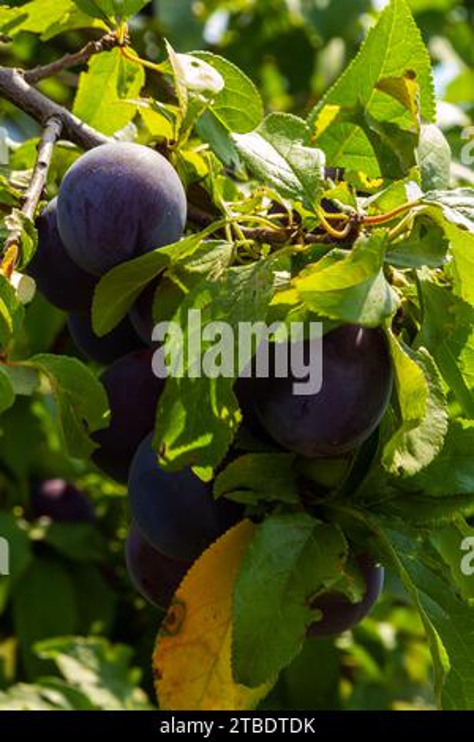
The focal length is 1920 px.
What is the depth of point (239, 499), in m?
0.634
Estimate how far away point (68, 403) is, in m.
0.622
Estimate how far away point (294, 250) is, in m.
0.603
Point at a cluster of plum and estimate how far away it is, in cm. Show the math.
Location: (270, 409)
Edge pixels: (71, 168), (337, 632)
Apparent span = sqrt((337 - 71)^2 + (632 - 168)^2) = 535 px
Physical span: about 17.5 cm
Depth = focal length * physical span / apparent span = 1920 * 17.5 / 535 = 62.8 cm
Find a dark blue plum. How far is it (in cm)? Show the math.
Location: (335, 397)
Edge pixels: (274, 438), (389, 352)
Apparent span = sqrt((389 - 274)^2 + (438 - 352)^2) = 144 px
Physical span: about 4.4 cm
Depth = focal length * physical span / apparent span = 1920 * 4.4 / 144 = 58.7 cm
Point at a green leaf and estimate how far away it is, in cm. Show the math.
Location: (206, 395)
Edge pixels: (177, 468), (242, 267)
Apparent span = sqrt((242 - 177)^2 + (468 - 267)^2) = 211 px
Physical span: about 6.5 cm
Depth = focal length * physical span / apparent span = 1920 * 6.5 / 211 = 59.1 cm
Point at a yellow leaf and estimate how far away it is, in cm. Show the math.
Location: (204, 635)
Edge pixels: (193, 709), (228, 531)
Apparent span = sqrt((228 - 193)^2 + (709 - 531)^2) = 181 px
Physical span: about 6.2 cm
Depth = focal length * physical span / apparent span = 1920 * 6.2 / 181 = 65.8 cm
